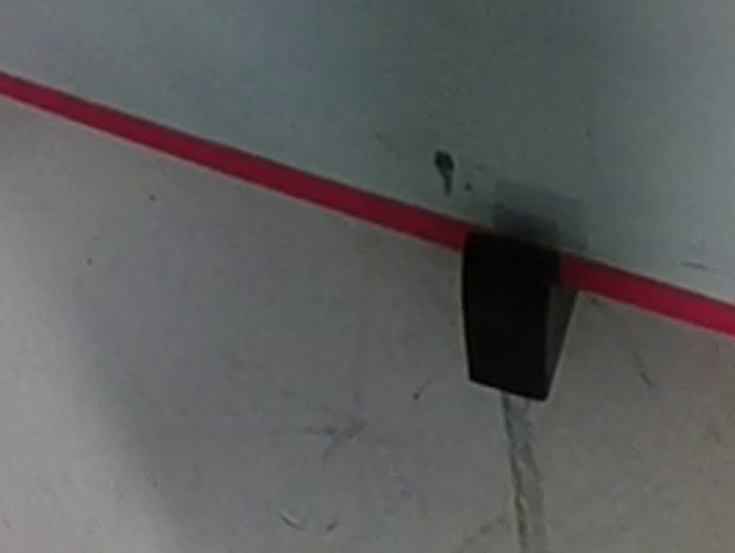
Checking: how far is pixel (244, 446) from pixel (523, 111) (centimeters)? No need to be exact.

10 centimeters

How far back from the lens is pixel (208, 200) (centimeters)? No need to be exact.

19 centimeters

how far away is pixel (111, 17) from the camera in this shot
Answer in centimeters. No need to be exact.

14 centimeters

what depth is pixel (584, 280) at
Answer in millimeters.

140 millimeters

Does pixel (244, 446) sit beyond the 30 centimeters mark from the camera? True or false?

False

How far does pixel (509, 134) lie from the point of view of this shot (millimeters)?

121 millimeters

